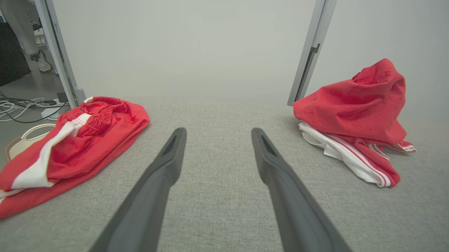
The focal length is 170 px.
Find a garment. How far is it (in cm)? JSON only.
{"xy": [348, 113], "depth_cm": 25.0}
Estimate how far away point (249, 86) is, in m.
0.737
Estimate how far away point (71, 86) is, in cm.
85.5
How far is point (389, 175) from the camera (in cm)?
22.7
